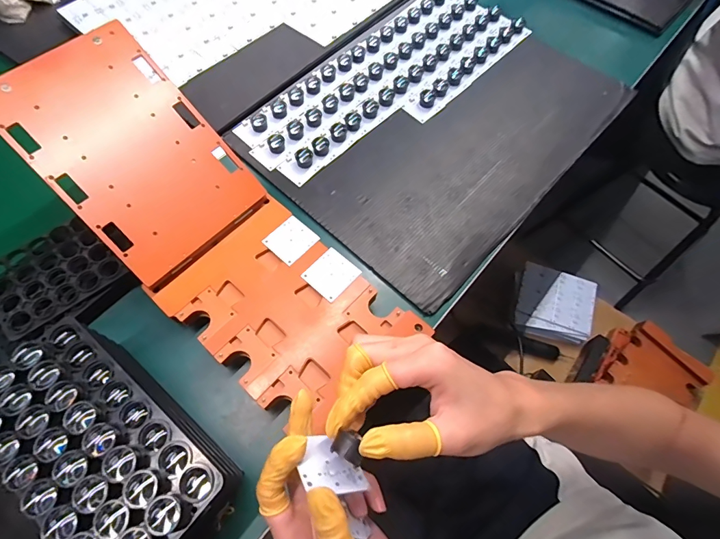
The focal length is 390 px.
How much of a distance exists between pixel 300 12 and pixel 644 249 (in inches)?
54.27

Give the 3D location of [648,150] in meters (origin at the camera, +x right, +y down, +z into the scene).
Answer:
(0.649, -0.269, 0.940)

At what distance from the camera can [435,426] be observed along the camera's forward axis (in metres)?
0.244

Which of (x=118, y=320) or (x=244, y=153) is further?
(x=244, y=153)

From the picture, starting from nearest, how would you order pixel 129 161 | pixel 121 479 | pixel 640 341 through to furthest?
pixel 121 479, pixel 129 161, pixel 640 341

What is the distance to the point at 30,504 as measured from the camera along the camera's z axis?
0.240 m

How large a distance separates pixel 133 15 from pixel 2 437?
0.622 m

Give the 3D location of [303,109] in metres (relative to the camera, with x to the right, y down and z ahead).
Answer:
(-0.081, -0.224, 0.542)

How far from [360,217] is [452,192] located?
0.122 metres

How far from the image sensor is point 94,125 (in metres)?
0.364

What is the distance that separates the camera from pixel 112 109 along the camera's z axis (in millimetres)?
373

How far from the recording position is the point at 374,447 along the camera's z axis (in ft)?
0.760

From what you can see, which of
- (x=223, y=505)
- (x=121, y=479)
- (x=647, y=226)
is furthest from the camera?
(x=647, y=226)

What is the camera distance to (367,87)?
1.857ft

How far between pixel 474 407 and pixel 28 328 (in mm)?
418

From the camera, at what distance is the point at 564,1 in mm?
702

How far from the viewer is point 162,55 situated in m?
0.560

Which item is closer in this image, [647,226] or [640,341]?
[640,341]

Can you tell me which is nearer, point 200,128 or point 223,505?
point 223,505

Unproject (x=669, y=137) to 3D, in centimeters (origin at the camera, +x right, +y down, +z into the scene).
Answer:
(65.0, -27.9, 88.2)

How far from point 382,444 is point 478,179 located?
1.259 ft

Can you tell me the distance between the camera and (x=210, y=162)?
40.6 centimetres

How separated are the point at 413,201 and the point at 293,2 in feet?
1.369
